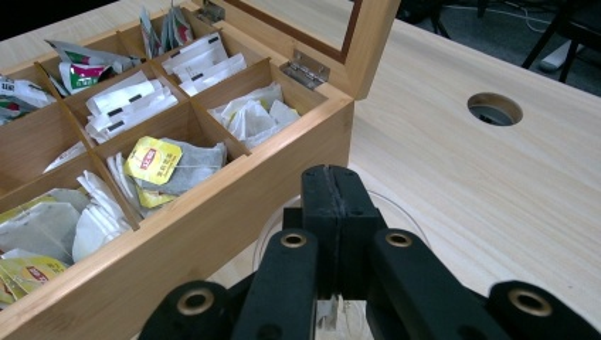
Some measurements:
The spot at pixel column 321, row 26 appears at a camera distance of 16.4 in.
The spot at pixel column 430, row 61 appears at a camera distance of 14.0 in.
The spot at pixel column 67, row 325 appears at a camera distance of 5.7 in.
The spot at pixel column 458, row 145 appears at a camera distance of 10.8 in.
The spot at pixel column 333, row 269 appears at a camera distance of 3.2 in.
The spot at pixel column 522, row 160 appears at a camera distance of 10.2 in.
